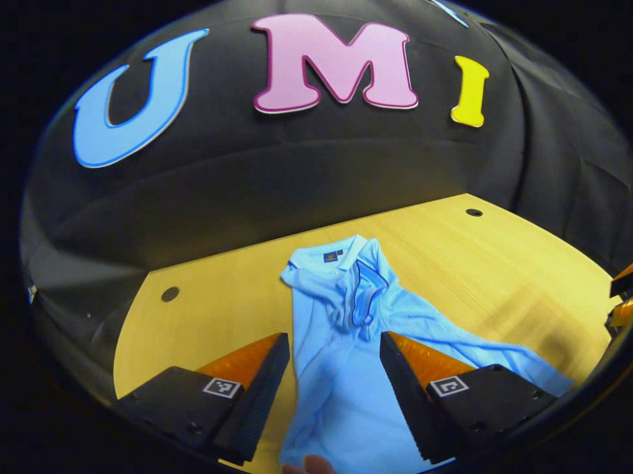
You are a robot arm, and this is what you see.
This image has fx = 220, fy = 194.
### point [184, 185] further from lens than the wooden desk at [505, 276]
Yes.

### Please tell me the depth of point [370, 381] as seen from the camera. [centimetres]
17.0 centimetres.

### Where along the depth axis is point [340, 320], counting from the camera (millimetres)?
245 millimetres.

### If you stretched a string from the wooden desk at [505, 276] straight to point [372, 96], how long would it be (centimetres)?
45.9 centimetres.

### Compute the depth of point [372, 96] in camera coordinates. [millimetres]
315 millimetres.

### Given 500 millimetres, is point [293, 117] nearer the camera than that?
Yes.

